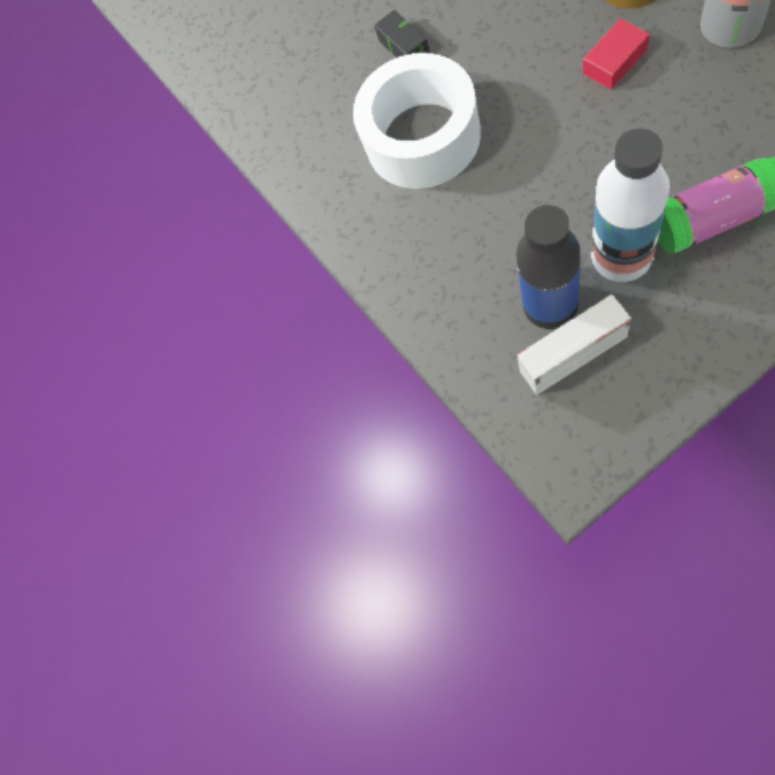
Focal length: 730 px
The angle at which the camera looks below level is 68 degrees.
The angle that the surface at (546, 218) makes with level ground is 0 degrees.
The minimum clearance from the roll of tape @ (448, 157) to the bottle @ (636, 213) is 141 mm.
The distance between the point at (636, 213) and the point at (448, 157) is 199 mm.
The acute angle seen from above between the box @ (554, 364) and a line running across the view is 30 degrees.
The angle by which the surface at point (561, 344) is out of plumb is 90 degrees.
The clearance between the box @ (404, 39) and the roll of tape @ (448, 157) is 25 mm.
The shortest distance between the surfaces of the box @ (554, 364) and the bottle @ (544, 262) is 13 mm.
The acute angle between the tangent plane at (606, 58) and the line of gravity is 89 degrees.
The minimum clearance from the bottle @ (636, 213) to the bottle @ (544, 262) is 25 mm.
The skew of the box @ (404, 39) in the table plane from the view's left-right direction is 52 degrees.
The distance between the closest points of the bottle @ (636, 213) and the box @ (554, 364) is 31 mm.
